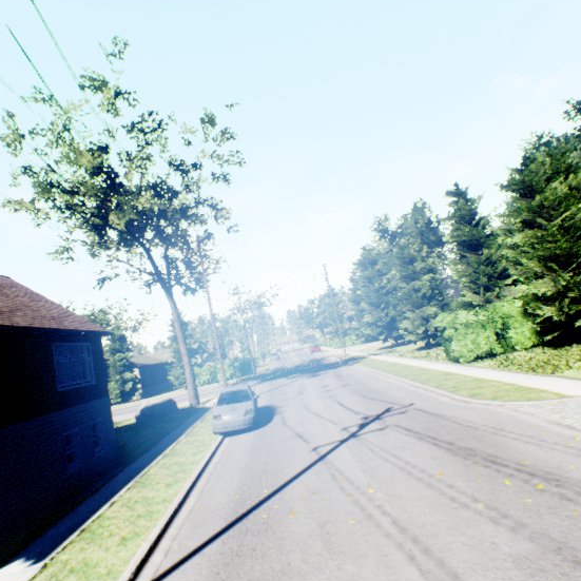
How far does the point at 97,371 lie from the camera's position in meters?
17.1

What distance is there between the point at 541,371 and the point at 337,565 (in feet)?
40.3

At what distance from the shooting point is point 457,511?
553 centimetres

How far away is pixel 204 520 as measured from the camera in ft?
23.1

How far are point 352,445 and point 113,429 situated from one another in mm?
13887

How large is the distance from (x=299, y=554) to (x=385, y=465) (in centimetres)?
327

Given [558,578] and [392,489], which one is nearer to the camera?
[558,578]

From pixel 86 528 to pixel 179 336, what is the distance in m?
19.4

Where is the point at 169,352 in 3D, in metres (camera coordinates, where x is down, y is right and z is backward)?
(11.53, -22.37, -61.13)

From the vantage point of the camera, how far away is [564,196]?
77.1 ft

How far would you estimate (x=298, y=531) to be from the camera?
5.88 m

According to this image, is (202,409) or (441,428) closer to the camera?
(441,428)

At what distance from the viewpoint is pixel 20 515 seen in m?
10.9

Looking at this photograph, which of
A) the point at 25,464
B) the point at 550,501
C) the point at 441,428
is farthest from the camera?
the point at 25,464

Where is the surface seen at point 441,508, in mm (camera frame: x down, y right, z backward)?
(3638, 2493, -5708)

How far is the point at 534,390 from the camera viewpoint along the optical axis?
428 inches

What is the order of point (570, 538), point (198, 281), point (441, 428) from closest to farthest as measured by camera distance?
point (570, 538)
point (441, 428)
point (198, 281)

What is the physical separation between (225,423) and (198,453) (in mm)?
1963

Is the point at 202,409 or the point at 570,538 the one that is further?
the point at 202,409

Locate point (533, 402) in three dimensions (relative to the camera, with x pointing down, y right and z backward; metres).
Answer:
(3.18, 6.84, -9.81)

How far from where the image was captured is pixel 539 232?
54.6 ft

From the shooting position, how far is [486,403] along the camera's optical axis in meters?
10.8

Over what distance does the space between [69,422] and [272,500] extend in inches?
453
